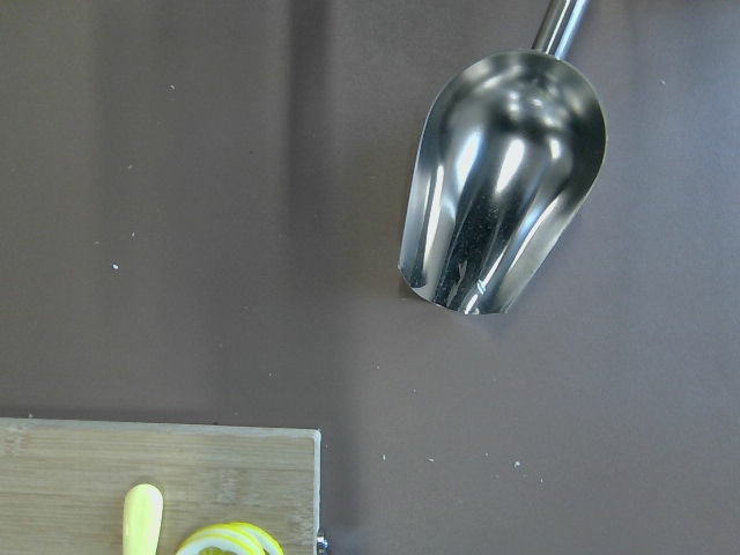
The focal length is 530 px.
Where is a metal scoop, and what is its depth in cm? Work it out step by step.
Pixel: (512, 147)
Endpoints: (425, 128), (595, 176)
Apparent size = √((595 - 425)² + (176 - 128)²) = 177 px
Physical size ≈ 9.5 cm
Distance from the camera = focal length · physical size / apparent size = 530 · 9.5 / 177 = 28.4 cm
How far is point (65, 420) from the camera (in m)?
0.333
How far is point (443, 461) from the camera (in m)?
0.329
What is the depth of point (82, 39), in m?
0.342
